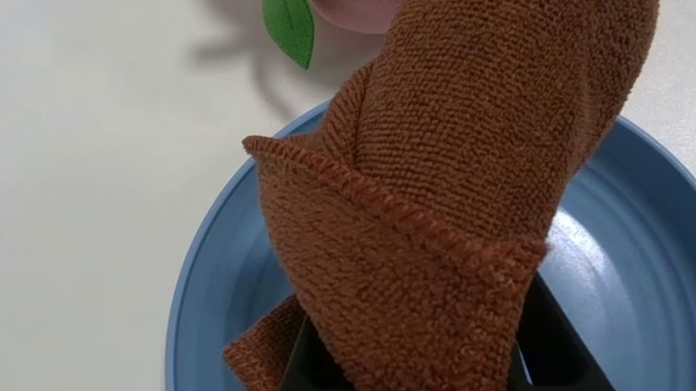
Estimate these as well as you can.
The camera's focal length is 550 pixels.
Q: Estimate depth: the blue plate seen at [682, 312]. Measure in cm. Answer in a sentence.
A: The blue plate seen at [682, 312] lies at roughly 18.0 cm from the camera.
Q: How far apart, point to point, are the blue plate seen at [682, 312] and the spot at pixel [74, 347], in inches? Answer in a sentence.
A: distance from the blue plate seen at [682, 312] to the spot at pixel [74, 347] is roughly 9.5 in
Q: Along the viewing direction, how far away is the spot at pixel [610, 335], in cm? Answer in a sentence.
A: The spot at pixel [610, 335] appears at a camera distance of 19.0 cm.
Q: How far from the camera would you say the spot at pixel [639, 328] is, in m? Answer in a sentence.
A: From the lens, the spot at pixel [639, 328] is about 0.186 m away.
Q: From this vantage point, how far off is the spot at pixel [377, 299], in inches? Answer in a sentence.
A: Seen from the camera, the spot at pixel [377, 299] lies at a depth of 3.1 in.
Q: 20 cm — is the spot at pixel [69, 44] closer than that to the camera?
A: no
